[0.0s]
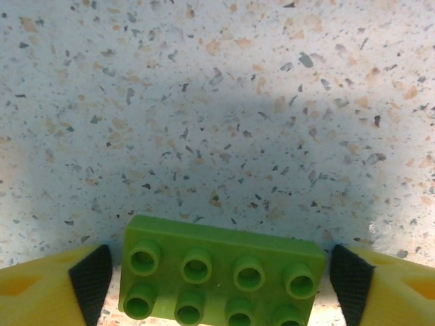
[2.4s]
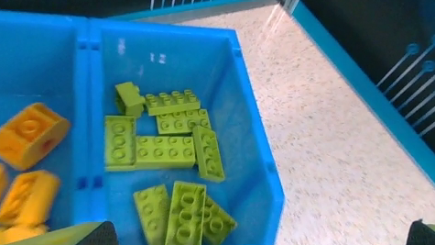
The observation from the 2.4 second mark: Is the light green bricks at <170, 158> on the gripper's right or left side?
Left.
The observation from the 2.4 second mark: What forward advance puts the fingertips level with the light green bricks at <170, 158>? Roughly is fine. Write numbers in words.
Ten inches.
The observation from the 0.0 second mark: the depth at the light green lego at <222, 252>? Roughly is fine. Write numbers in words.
Three inches.
